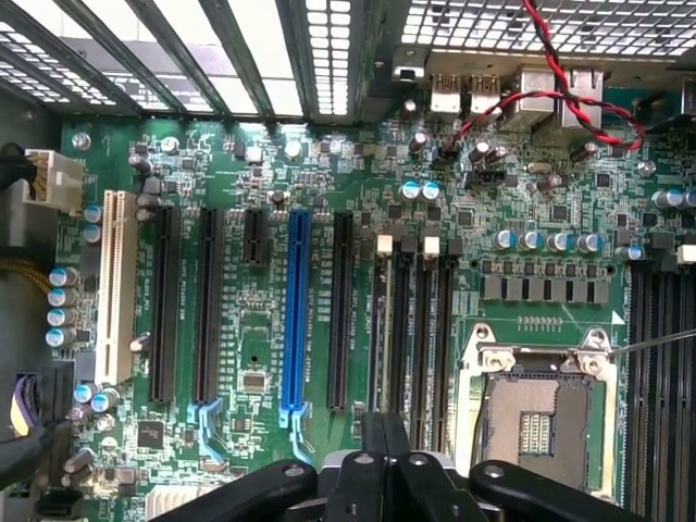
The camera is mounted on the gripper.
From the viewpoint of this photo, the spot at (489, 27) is 154 mm away.
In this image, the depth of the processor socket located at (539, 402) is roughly 203 mm.
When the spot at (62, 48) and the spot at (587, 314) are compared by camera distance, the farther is the spot at (587, 314).
